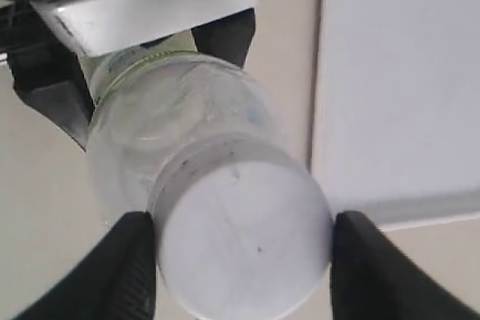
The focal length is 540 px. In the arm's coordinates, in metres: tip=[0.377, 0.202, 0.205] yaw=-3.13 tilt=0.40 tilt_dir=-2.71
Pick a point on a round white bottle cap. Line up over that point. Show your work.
Round white bottle cap: at (242, 245)
Going straight down, the gripper lands at: (98, 84)
Error right in the picture ≈ -0.008 m, ignoring height (the point only appears right of the landing spot because of the viewpoint)
Error up in the picture ≈ 0.011 m, ignoring height (the point only appears below the landing spot because of the viewpoint)
Picture right, in the arm's axes = (cos(yaw), sin(yaw)) = (cos(-3.13), sin(-3.13)) = (-1.000, -0.012)
Picture up, in the arm's axes = (-sin(yaw), cos(yaw)) = (0.012, -1.000)
Move = error right * picture right + error up * picture up = -0.008 * (-1.000, -0.012) + 0.011 * (0.012, -1.000) = (0.008, -0.011) m
New position = tip + move = (0.377, 0.202) + (0.008, -0.011) = (0.385, 0.191) m
Distance to move = sqrt(0.008^2 + (-0.011)^2) = 0.014 m
Already lined up (within 0.02 m)? 0.014 < 0.02, so yes
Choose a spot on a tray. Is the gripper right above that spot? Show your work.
Tray: at (427, 23)
Going straight down, the gripper lands at: (98, 84)
Error right in the picture ≈ 0.246 m
Error up in the picture ≈ 0.036 m
Picture right, in the arm's axes = (cos(yaw), sin(yaw)) = (cos(-3.13), sin(-3.13)) = (-1.000, -0.012)
Picture up, in the arm's axes = (-sin(yaw), cos(yaw)) = (0.012, -1.000)
Move = error right * picture right + error up * picture up = 0.246 * (-1.000, -0.012) + 0.036 * (0.012, -1.000) = (-0.246, -0.039) m
New position = tip + move = (0.377, 0.202) + (-0.246, -0.039) = (0.131, 0.163) m
Distance to move = sqrt((-0.246)^2 + (-0.039)^2) = 0.249 m
Lined up (within 0.02 m)? 0.249 >= 0.02, so no
